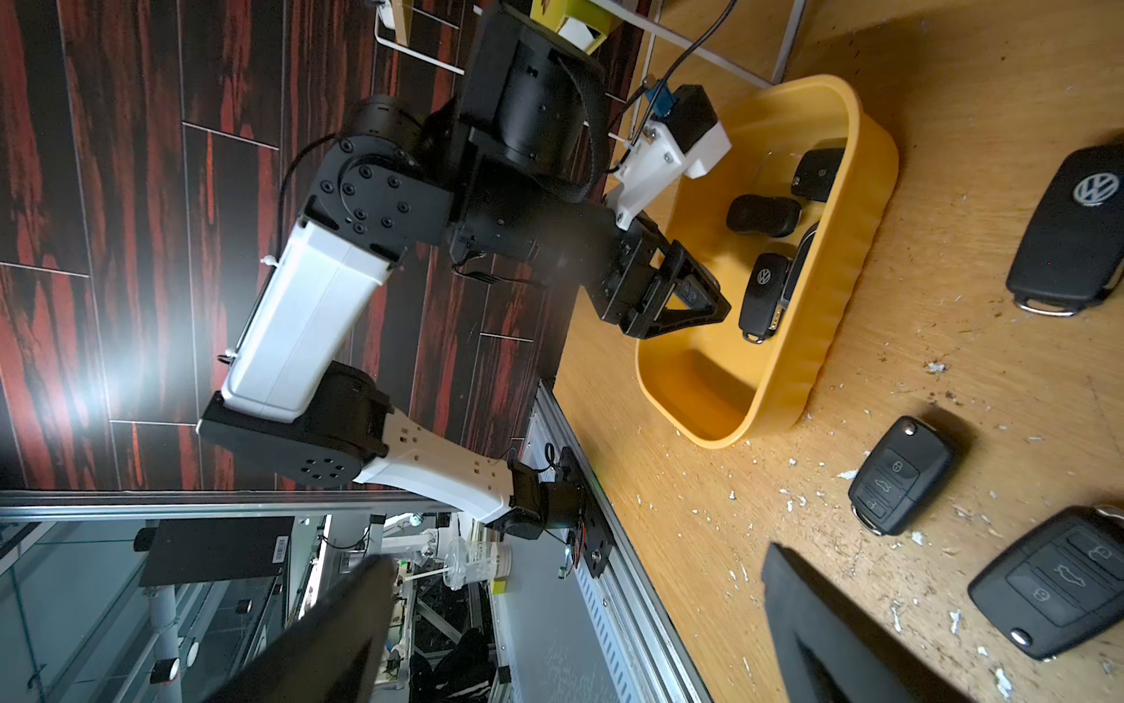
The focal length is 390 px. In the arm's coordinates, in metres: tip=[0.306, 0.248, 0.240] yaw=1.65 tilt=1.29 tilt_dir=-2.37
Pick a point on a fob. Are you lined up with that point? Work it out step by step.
Fob: at (903, 472)
Going straight down, the gripper lands at: (1005, 548)
Error right in the image ≈ -0.031 m
Error up in the image ≈ 0.034 m
Image right, in the arm's axes = (cos(yaw), sin(yaw)) = (cos(1.65), sin(1.65)) = (-0.079, 0.997)
Image up, in the arm's axes = (-sin(yaw), cos(yaw)) = (-0.997, -0.079)
Move = error right × image right + error up × image up = -0.031 × (-0.079, 0.997) + 0.034 × (-0.997, -0.079) = (-0.031, -0.034) m
Target = tip + move = (0.306, 0.248) + (-0.031, -0.034) = (0.275, 0.214) m
Length of the move = √((-0.031)² + (-0.034)²) = 0.046 m
Lined up (within 0.02 m)? 0.046 ≥ 0.02, so no
